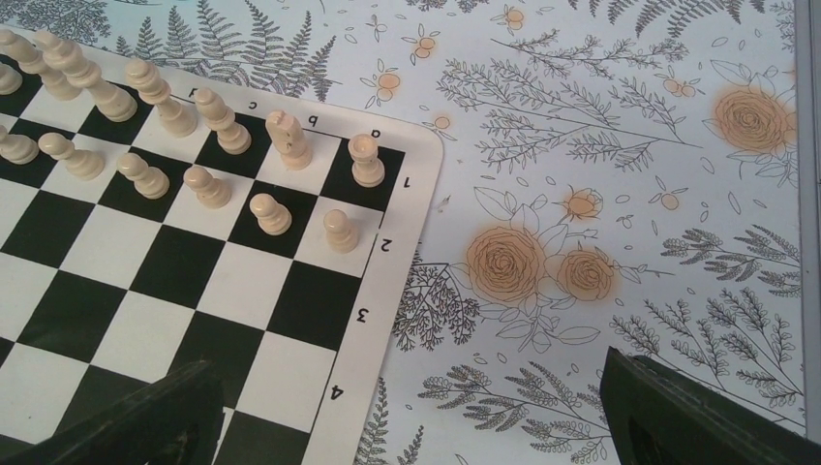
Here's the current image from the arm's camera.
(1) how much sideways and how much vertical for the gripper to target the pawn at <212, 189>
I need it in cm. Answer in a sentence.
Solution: You'd go 10.7 centimetres to the left and 0.3 centimetres up.
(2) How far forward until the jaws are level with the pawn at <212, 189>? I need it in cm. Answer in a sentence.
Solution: I'd say 12.5 centimetres.
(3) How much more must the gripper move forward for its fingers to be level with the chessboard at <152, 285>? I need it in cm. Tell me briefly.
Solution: 10.1 centimetres along the approach axis.
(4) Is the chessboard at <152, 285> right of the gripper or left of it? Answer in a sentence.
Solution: I'm going with left.
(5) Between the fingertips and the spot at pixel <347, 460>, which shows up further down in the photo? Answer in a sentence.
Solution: The spot at pixel <347, 460> is further down in the photo.
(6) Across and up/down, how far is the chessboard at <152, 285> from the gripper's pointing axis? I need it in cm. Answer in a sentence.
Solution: The sideways and vertical offset from the gripper's axis to the chessboard at <152, 285> is 13.5 centimetres to the left and 3.9 centimetres down.
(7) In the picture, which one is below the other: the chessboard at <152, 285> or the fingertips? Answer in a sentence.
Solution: In the picture, the fingertips are below the chessboard at <152, 285>.
